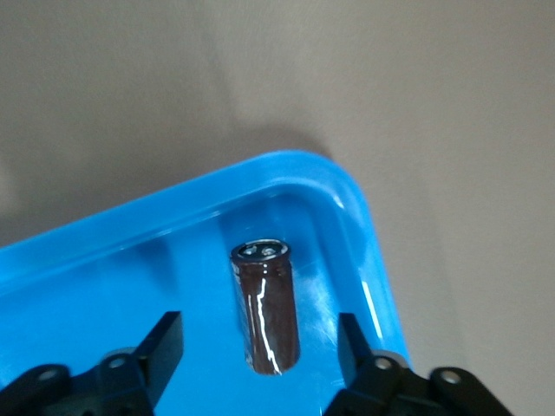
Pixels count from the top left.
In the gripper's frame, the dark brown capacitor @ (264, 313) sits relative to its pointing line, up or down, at 0.6 in up.
